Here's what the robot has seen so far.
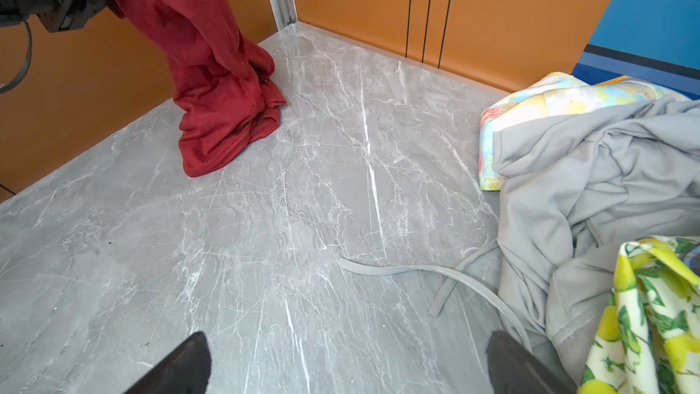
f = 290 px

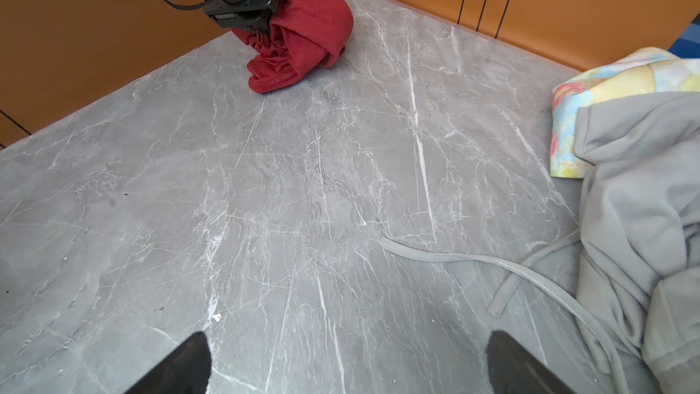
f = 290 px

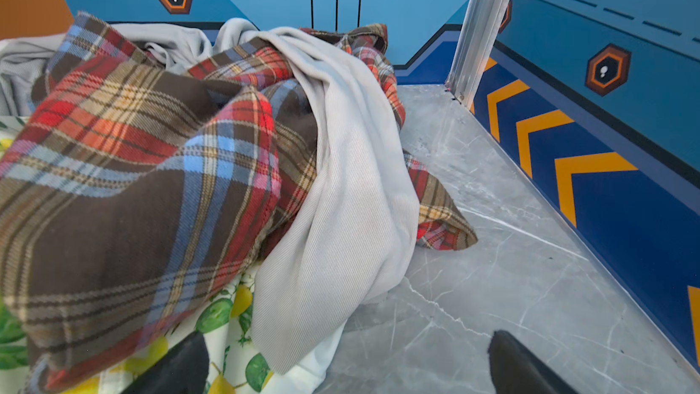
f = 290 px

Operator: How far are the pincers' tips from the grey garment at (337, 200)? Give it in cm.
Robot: About 9.3 cm
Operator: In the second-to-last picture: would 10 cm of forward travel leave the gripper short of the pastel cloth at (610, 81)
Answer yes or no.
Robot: Yes
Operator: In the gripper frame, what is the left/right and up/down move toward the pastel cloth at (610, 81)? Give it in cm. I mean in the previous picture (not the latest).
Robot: Right by 24.7 cm, up by 4.6 cm
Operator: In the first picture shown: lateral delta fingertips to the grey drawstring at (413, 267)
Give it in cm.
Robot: Right by 7.1 cm
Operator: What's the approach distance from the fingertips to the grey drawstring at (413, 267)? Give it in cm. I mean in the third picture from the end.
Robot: About 16.6 cm
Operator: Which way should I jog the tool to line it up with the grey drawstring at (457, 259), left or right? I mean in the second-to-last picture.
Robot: Right
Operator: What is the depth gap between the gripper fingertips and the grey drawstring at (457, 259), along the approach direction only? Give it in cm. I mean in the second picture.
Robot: About 13.7 cm
